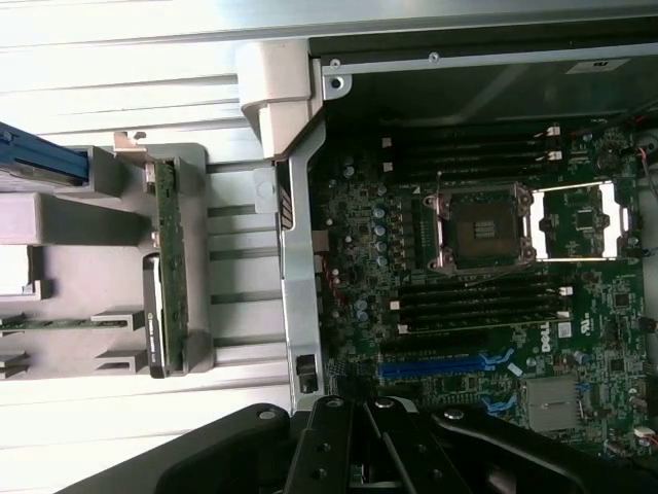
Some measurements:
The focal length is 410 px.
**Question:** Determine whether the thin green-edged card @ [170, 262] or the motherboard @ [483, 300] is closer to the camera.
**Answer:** Pretty sure it's the thin green-edged card.

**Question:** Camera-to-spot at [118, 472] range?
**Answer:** It's about 0.077 m away.

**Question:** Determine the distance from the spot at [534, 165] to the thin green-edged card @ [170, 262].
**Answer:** roughly 0.314 m

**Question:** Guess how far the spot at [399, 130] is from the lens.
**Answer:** 0.340 m from the camera.

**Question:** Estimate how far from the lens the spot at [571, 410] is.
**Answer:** The spot at [571, 410] sits about 0.356 m away.

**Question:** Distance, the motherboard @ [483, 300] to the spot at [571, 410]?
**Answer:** That's roughly 0.127 m.

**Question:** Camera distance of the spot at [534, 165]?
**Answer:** Maybe 0.351 m.

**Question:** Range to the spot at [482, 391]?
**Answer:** It's about 0.357 m away.

